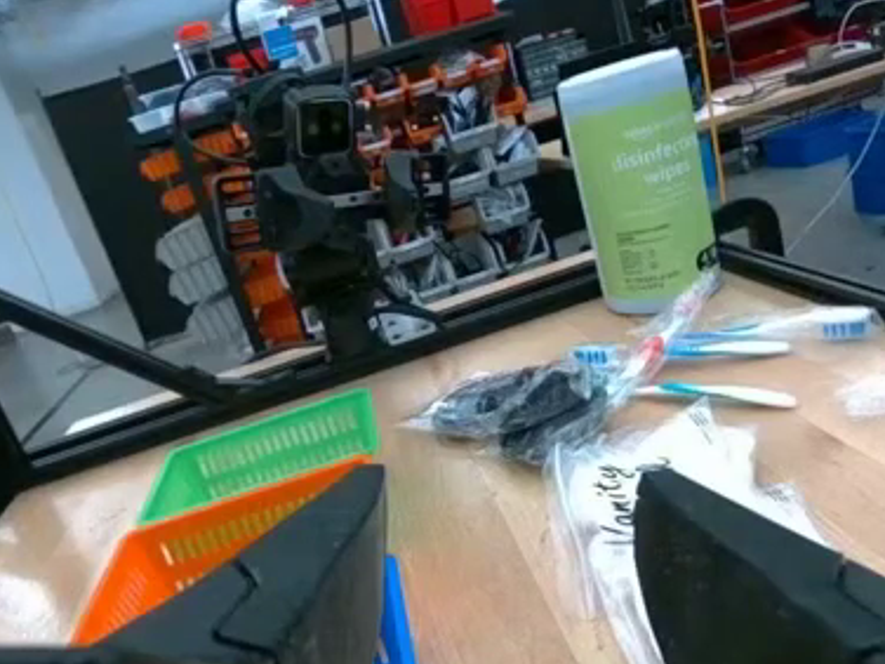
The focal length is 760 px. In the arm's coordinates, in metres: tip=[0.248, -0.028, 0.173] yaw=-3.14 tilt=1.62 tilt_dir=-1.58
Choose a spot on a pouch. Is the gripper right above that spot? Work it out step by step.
Pouch: pixel (523, 410)
Spot straight below the gripper: below the image
Error right in the image: about 0.009 m
Error up in the image: about 0.367 m
Image right, in the arm's axes = (cos(yaw), sin(yaw)) = (cos(-3.14), sin(-3.14)) = (-1.000, -0.002)
Image up, in the arm's axes = (-sin(yaw), cos(yaw)) = (0.002, -1.000)
Move = error right * image right + error up * image up = 0.009 * (-1.000, -0.002) + 0.367 * (0.002, -1.000) = (-0.008, -0.367) m
Goal = tip + move = (0.248, -0.028) + (-0.008, -0.367) = (0.240, -0.395) m
Length of the move = sqrt((-0.008)^2 + (-0.367)^2) = 0.367 m
Lined up (within 0.02 m)? 0.367 >= 0.02, so no
